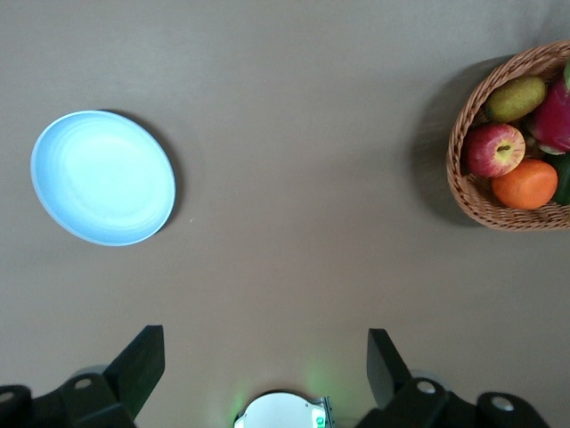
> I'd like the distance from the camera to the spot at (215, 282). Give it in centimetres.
The spot at (215, 282) sits about 58.3 centimetres away.
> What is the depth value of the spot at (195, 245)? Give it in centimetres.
The camera is 55.6 centimetres from the spot at (195, 245).
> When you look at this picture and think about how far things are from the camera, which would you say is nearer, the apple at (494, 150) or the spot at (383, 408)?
The spot at (383, 408) is closer.
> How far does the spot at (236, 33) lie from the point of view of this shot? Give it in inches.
17.4 inches or so.
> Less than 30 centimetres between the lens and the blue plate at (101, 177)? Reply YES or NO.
NO
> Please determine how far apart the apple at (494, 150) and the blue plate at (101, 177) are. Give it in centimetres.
Somewhere around 54.1 centimetres.
